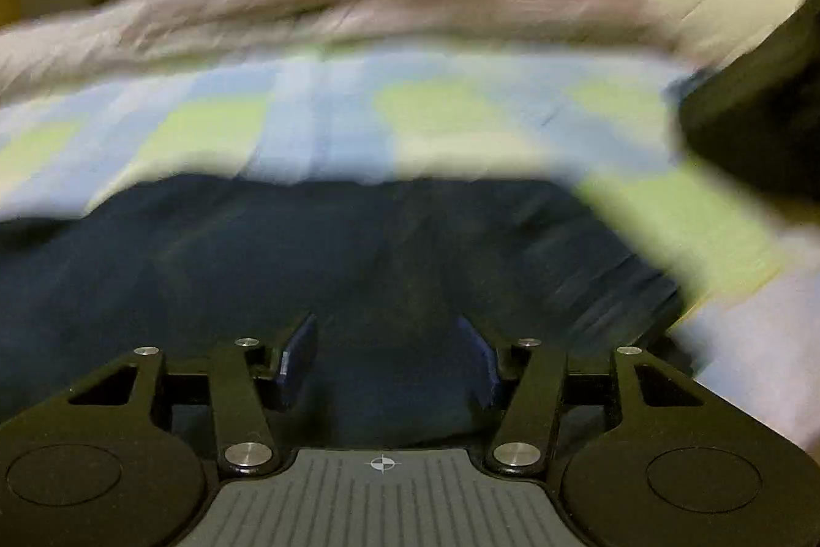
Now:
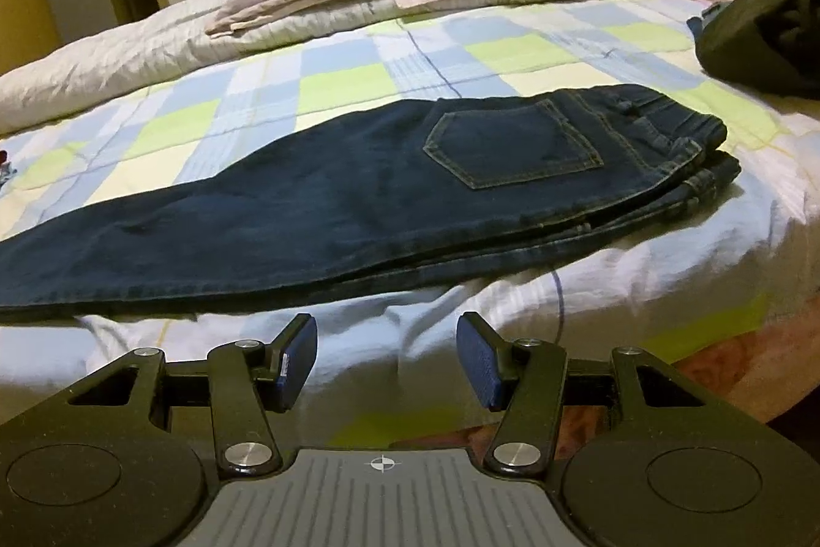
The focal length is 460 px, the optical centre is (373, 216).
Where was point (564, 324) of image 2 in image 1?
hidden
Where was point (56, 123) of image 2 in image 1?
out of view
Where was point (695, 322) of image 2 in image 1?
hidden
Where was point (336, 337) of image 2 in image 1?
hidden
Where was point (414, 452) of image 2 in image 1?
on the gripper
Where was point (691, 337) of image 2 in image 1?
hidden
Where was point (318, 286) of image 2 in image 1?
hidden
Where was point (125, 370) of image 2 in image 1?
on the gripper
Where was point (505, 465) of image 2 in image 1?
on the gripper
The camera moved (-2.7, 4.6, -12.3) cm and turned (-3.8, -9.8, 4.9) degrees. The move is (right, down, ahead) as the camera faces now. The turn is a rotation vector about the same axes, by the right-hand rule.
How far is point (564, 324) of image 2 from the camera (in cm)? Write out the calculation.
In image 1: hidden, so can't triangulate
Depth ≈ 26.9 cm
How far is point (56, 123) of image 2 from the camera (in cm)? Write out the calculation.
In image 1: out of view, so can't triangulate
Depth ≈ 102.3 cm
